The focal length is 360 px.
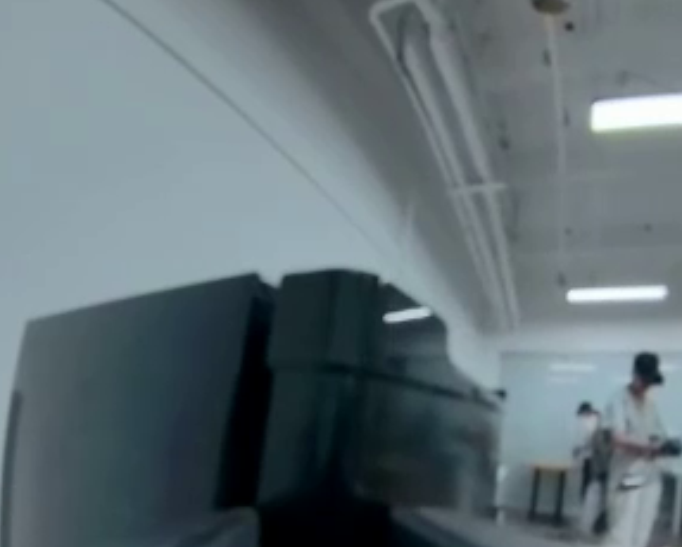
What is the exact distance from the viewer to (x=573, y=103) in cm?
264.1

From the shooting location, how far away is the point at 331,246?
1673 mm

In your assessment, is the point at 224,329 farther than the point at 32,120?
No

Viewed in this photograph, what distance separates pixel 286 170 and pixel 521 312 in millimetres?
5150

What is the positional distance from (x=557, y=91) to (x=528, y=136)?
152.3 centimetres

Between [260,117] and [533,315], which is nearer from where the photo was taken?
[260,117]

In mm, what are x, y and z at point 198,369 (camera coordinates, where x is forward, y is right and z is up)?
(115, -49, -33)

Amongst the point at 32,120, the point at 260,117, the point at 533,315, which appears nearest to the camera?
the point at 32,120

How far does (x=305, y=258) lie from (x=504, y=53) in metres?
2.214

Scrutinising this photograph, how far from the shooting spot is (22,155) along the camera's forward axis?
588 mm

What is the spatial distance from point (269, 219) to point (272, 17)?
1.001 metres

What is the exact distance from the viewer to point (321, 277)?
10.7 cm

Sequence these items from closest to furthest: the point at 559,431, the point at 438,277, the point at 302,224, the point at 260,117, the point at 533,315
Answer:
the point at 260,117 → the point at 302,224 → the point at 438,277 → the point at 559,431 → the point at 533,315

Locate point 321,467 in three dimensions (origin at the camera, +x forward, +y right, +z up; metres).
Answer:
(0.088, -0.005, -0.052)

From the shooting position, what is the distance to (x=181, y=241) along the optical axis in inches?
37.06

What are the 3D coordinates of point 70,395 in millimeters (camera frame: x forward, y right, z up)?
(174, -164, -69)

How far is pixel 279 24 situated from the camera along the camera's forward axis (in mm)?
1537

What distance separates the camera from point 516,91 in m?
2.776

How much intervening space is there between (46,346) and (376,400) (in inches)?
11.20

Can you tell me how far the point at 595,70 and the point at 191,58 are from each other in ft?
9.058

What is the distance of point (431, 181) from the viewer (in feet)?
11.342

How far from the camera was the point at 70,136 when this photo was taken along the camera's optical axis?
27.08 inches

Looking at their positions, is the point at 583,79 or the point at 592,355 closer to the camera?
the point at 583,79
